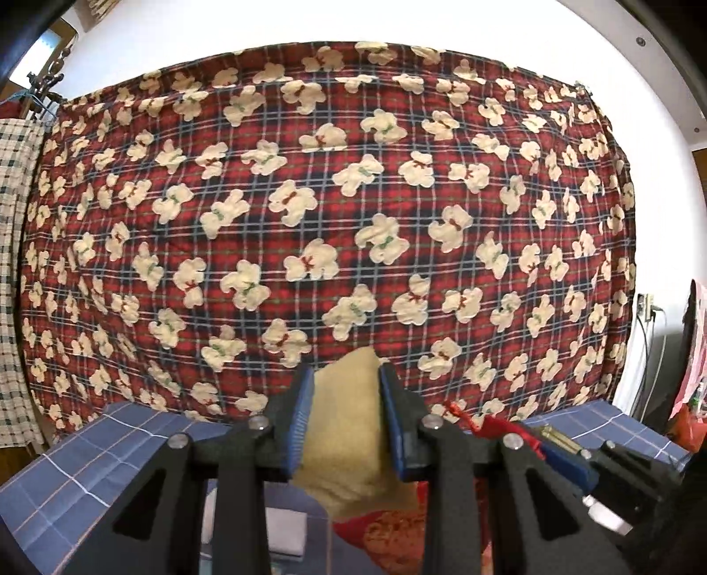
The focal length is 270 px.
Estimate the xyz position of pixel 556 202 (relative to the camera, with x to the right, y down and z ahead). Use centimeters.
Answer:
(43.5, -20.7, 40.3)

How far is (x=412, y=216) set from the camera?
372 mm

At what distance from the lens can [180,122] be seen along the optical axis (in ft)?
1.131

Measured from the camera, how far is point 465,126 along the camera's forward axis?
0.388 metres

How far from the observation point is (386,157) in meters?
0.380

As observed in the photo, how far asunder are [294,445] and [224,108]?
505mm

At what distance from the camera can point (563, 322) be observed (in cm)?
42.9

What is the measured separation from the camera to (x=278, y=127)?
0.367 m

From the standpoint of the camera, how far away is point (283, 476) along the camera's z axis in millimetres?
63

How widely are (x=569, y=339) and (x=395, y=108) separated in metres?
0.574

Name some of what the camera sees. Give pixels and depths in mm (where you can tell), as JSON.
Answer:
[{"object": "pale yellow fuzzy cloth", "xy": [349, 438], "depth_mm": 80}, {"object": "red pouch", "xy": [495, 427]}, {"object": "blue checked tablecloth", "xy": [89, 478]}]

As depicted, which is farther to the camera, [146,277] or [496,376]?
[496,376]

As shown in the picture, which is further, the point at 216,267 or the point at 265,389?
the point at 265,389

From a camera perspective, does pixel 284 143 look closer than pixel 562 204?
Yes

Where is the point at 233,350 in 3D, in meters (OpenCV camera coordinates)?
(-0.173, 0.075, 0.387)

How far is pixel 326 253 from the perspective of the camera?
0.374m

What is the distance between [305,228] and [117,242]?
0.359 m

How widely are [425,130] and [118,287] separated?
0.610m
